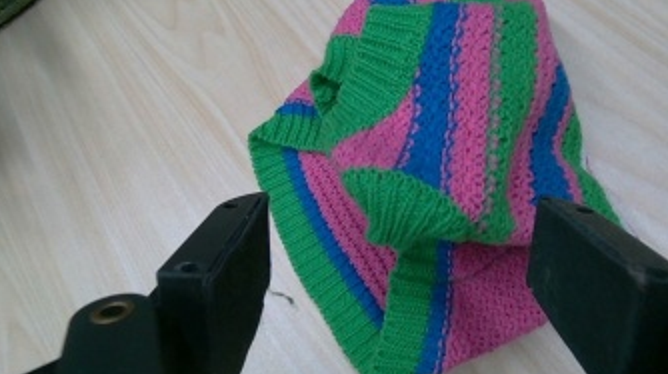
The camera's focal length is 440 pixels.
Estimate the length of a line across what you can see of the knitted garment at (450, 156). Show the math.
Physical span: about 13.9 cm
Edge pixels: (278, 225), (572, 108)
Span in the image = sqrt((572 - 278)^2 + (225 - 108)^2) = 316 px
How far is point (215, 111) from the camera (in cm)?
24.4
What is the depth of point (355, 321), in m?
0.188
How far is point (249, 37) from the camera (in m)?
0.254
